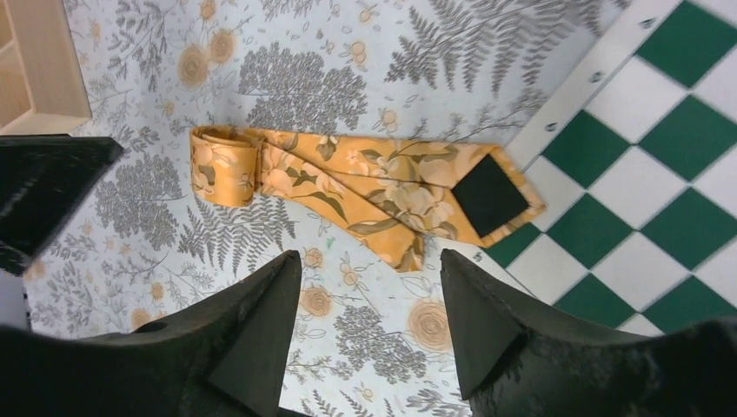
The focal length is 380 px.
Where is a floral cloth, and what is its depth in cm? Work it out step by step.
Location: (375, 182)
Edges: (193, 190), (536, 214)
Size in the image = √((536 − 193)² + (214 − 190)²) = 344 px
Physical size ≈ 27.1 cm
Distance from the camera = focal length × physical size ÷ size in the image = 380 × 27.1 ÷ 344 = 29.9 cm
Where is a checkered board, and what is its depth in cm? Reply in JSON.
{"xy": [622, 149], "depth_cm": 22.7}
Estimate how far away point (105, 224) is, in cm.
45.1
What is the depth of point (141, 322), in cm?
44.5
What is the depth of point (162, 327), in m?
0.076
